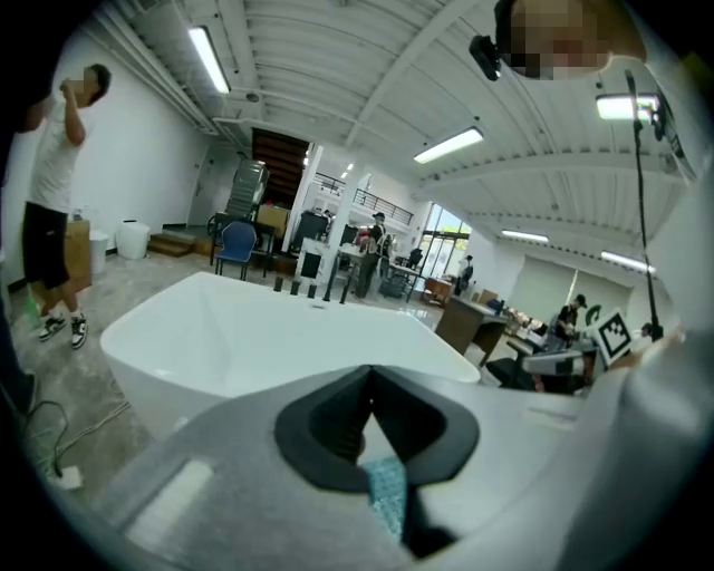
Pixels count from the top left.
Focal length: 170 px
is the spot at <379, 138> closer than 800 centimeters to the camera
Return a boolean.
true
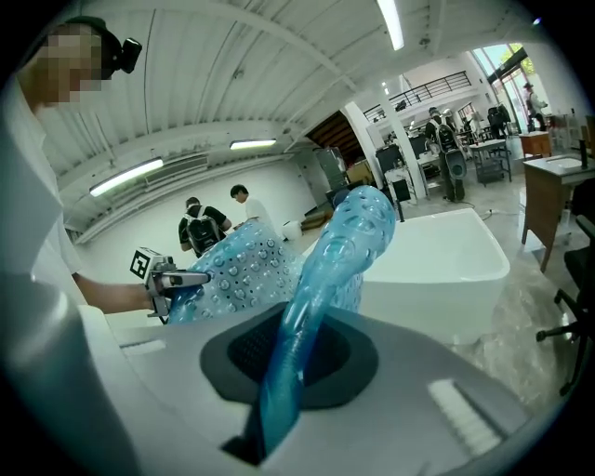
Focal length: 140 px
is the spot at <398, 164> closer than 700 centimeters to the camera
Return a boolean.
true
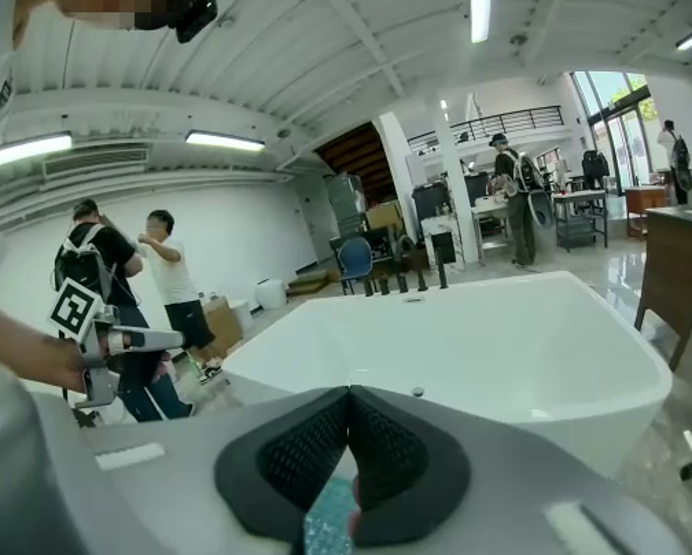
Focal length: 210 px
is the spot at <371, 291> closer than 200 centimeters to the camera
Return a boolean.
true
